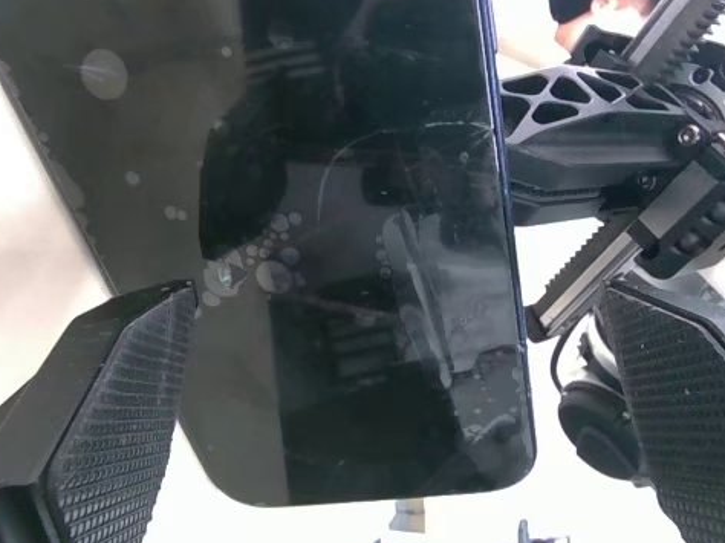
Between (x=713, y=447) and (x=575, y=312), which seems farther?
(x=575, y=312)

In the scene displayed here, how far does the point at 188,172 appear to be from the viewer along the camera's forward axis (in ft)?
0.287

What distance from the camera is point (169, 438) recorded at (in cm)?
8.3

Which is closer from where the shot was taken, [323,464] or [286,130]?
[286,130]

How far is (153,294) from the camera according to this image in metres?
0.081

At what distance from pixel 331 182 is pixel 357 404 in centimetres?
3.8

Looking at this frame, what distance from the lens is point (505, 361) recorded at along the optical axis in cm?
10.7

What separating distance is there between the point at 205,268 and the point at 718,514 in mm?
75

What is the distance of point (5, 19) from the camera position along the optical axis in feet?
0.254

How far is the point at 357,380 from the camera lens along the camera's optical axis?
0.331 feet

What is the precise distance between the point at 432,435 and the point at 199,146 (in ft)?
0.207

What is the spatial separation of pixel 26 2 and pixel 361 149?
50 millimetres

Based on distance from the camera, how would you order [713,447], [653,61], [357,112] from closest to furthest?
1. [713,447]
2. [357,112]
3. [653,61]

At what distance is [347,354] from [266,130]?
0.038 meters

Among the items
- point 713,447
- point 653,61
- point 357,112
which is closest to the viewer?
point 713,447

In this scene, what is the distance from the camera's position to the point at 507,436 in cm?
11.4

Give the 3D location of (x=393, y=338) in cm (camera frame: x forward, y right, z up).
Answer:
(9.7, 0.5, -1.1)

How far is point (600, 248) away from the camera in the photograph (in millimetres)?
140

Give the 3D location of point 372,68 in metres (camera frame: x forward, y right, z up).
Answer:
(0.085, 0.001, 0.029)

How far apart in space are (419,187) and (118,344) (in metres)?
0.051

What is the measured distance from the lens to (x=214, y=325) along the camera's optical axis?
0.332 ft

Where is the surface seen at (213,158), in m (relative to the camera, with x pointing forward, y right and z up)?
(0.086, -0.021, 0.016)

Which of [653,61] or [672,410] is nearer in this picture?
[672,410]
